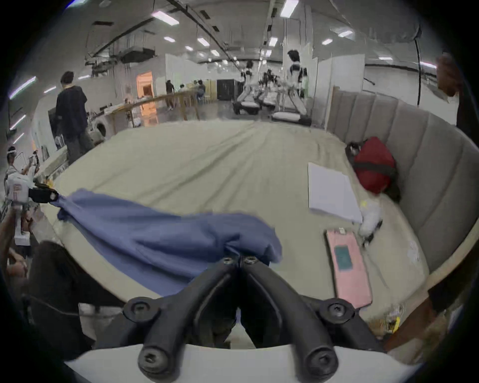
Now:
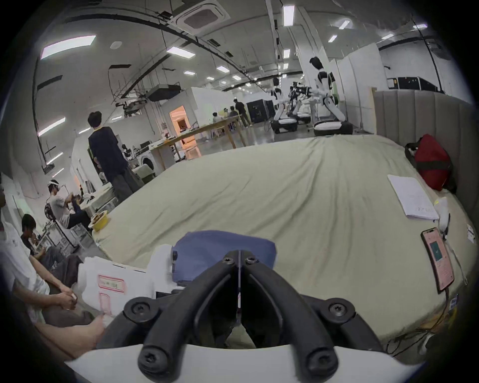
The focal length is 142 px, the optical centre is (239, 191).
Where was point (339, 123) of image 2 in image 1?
[298, 115]
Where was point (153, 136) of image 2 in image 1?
[114, 99]
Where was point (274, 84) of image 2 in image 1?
[247, 66]
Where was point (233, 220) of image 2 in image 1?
[136, 184]
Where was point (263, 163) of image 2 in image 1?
[192, 137]
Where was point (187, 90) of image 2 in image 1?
[161, 56]
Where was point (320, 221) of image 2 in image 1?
[203, 193]
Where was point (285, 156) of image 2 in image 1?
[215, 133]
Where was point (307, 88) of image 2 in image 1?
[275, 76]
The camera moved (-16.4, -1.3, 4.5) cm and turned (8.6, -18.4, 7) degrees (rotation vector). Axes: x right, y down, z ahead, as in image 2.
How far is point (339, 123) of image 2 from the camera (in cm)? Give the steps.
Match in image 1: (298, 115)
Lens distortion: too large to triangulate
Depth: about 179.1 cm
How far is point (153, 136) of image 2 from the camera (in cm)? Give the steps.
Match in image 1: (114, 99)
Lens distortion: too large to triangulate
Depth: about 664.5 cm
